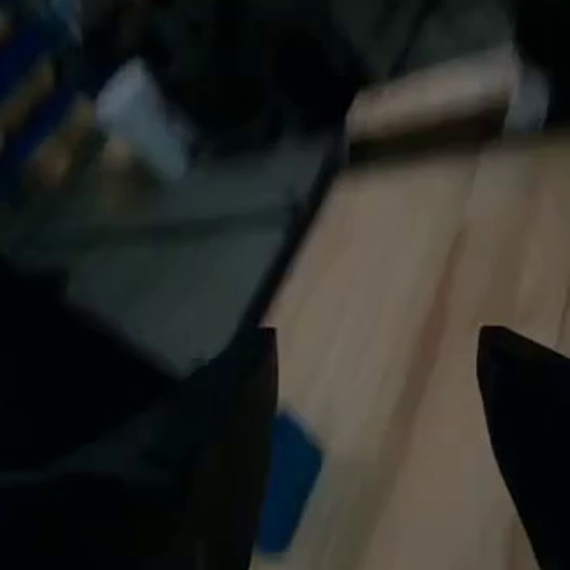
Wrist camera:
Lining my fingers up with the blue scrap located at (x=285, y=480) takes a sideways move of 0.047 meters to the left.
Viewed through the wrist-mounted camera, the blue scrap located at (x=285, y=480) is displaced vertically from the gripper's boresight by 0.310 meters down.
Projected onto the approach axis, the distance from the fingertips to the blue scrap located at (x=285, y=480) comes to 0.318 meters.
